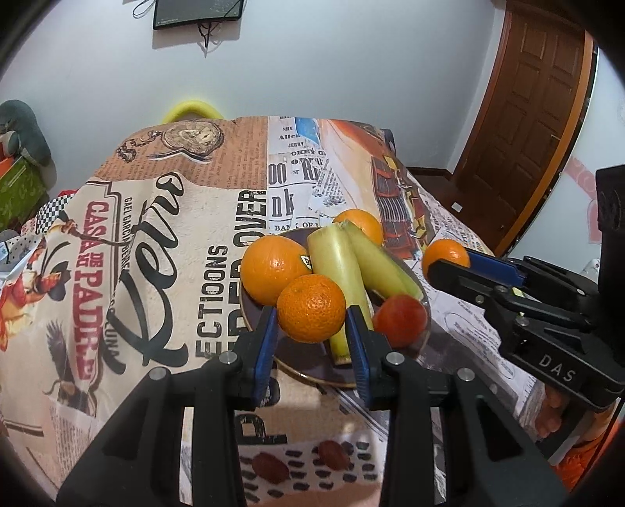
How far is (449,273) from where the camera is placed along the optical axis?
0.122 m

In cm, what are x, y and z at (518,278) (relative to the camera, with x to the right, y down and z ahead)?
(13.5, 1.8, 11.4)

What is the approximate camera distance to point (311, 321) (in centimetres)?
10.9

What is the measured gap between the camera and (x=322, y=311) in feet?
0.365

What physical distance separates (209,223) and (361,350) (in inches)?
10.43

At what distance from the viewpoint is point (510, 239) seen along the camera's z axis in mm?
956

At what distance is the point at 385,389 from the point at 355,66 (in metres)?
1.453

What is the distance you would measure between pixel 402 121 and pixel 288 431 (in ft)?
5.769

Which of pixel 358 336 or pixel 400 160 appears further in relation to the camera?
pixel 400 160

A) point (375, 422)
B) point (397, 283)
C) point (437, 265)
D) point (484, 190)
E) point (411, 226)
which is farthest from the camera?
point (484, 190)

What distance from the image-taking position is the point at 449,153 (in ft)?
5.935

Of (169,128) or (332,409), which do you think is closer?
(332,409)

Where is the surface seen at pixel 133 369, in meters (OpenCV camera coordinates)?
(-0.155, 0.102, 0.144)

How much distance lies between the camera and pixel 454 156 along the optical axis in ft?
5.961

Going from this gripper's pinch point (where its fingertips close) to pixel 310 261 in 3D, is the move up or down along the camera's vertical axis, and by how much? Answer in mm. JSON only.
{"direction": "up", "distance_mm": 26}

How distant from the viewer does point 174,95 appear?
32.17 inches

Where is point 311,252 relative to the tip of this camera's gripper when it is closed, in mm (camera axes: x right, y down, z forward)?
(-1, -34, 63)

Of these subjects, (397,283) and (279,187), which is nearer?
(397,283)

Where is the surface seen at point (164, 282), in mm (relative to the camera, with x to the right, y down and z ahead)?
(-155, 33, 216)

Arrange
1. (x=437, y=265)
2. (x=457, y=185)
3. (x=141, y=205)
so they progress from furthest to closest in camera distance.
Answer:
(x=457, y=185) → (x=141, y=205) → (x=437, y=265)

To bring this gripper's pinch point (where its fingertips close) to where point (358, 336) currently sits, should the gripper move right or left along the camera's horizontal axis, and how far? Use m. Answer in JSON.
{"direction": "right", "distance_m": 0.019}

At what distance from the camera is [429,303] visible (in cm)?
23.5

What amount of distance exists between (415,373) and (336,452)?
4.69 inches

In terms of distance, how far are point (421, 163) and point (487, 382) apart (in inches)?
77.68

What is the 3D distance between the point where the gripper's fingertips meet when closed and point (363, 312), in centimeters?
6.0

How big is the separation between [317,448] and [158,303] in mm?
193

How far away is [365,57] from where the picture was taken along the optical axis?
99.2 cm
